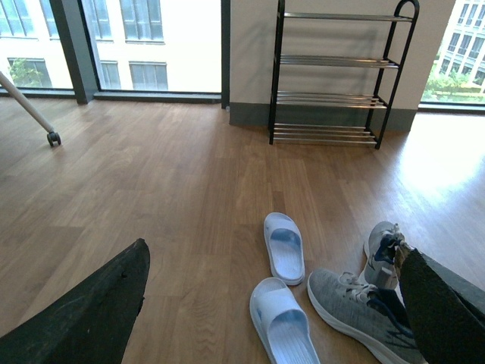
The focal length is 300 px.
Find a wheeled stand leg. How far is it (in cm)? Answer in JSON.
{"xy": [53, 136], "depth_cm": 135.2}
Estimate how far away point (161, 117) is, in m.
1.662
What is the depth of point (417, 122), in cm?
157.7
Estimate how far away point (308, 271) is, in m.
0.742
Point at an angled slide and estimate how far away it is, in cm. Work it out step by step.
Pixel: (280, 321)
Edges: (259, 336), (306, 314)
Size in pixels = sqrt((306 - 259)^2 + (336 - 314)^2) = 52 px
Actual size: about 9.9 cm
Depth = focal length * actual size / size in pixels = 300 * 9.9 / 52 = 57.1 cm
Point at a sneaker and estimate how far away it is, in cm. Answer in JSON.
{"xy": [366, 312], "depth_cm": 57.2}
